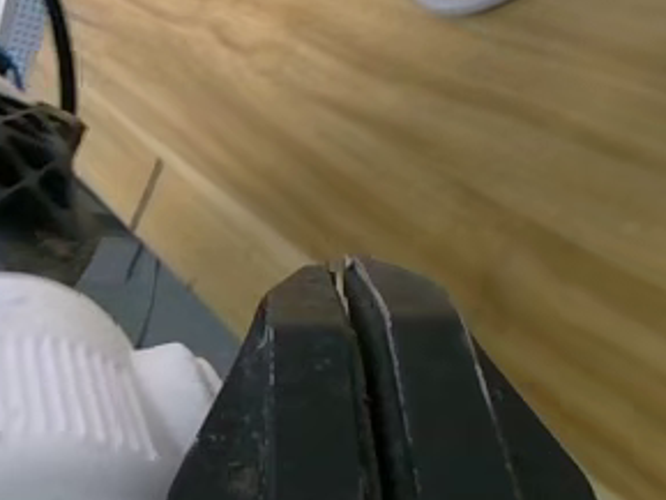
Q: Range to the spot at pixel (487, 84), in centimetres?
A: It's about 31.7 centimetres away.
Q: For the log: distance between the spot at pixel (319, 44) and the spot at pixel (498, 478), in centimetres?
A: My estimate is 34.8 centimetres.
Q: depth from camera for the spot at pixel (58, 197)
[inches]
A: 6.4 inches or so.
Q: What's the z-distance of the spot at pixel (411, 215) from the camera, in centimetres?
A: I'd estimate 33.9 centimetres.
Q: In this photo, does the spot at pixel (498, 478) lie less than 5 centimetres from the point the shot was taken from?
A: No
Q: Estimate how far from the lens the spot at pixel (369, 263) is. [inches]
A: About 3.5 inches.
